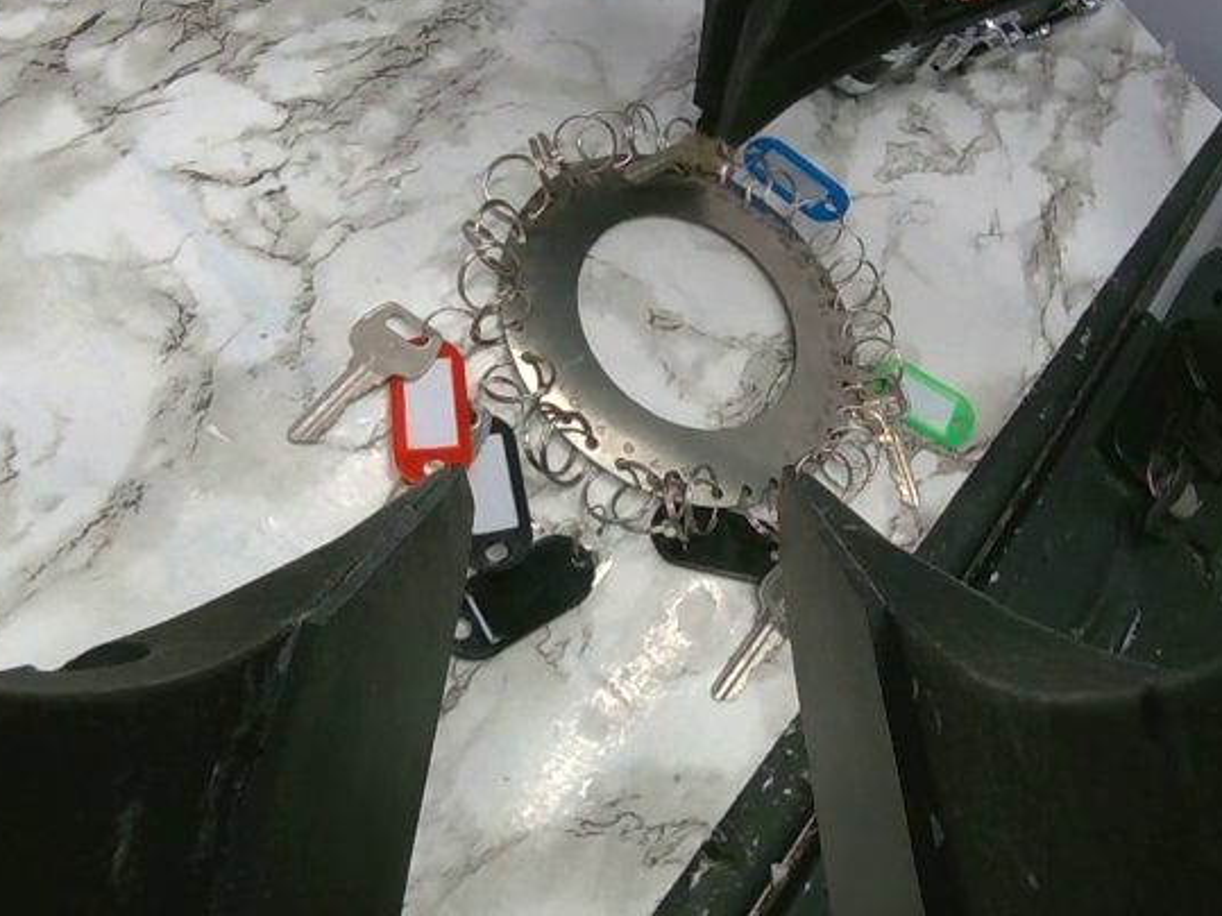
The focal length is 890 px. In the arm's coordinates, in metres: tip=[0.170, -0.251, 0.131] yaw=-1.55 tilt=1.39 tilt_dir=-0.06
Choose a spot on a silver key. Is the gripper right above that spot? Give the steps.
Silver key: at (386, 354)
Going straight down, the gripper lands at: (455, 636)
Gap right in the image ≈ -0.030 m
Gap up in the image ≈ 0.079 m
Image right, in the arm's axes = (cos(yaw), sin(yaw)) = (cos(-1.55), sin(-1.55)) = (0.021, -1.000)
Image up, in the arm's axes = (-sin(yaw), cos(yaw)) = (1.000, 0.021)
Move = gap right × image right + gap up × image up = -0.030 × (0.021, -1.000) + 0.079 × (1.000, 0.021) = (0.078, 0.032) m
New position = tip + move = (0.170, -0.251) + (0.078, 0.032) = (0.248, -0.219) m
Distance to move = √(0.078² + 0.032²) = 0.084 m
Lined up (within 0.02 m)? 0.084 ≥ 0.02, so no
